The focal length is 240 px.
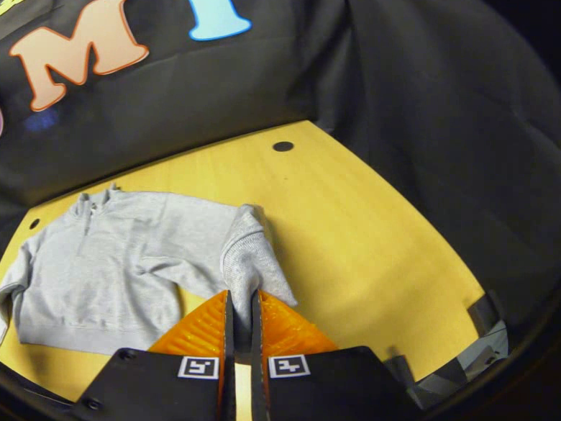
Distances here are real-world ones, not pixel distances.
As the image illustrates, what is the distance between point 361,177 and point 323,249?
20.7 centimetres

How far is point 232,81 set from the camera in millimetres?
500

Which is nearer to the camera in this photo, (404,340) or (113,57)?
(404,340)

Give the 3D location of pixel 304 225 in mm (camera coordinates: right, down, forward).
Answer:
(39, 27, 363)

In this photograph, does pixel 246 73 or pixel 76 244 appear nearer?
pixel 76 244

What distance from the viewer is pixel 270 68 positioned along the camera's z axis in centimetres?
51.1

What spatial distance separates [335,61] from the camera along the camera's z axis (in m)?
0.561

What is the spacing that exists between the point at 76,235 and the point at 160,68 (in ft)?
1.647

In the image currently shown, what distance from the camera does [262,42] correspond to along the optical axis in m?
0.454

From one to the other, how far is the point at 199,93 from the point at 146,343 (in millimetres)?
607

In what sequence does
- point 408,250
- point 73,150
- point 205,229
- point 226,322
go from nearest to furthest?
point 226,322 → point 408,250 → point 205,229 → point 73,150

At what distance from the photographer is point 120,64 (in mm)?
349

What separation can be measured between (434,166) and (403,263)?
1.672ft

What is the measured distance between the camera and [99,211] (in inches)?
15.86

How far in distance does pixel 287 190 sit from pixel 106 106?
51.5cm

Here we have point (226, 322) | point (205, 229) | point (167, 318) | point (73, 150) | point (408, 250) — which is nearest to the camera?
point (226, 322)

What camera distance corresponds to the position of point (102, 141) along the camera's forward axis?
17.94 inches

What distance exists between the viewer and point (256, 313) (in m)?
0.114

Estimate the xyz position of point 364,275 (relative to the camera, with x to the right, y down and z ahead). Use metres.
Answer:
(0.117, 0.100, 0.290)

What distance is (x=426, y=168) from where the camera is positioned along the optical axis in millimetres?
642

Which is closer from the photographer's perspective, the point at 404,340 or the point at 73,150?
the point at 404,340

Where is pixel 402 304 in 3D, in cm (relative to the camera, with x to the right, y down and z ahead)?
(16.5, 13.9, 25.0)

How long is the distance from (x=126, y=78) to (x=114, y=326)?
0.606 m
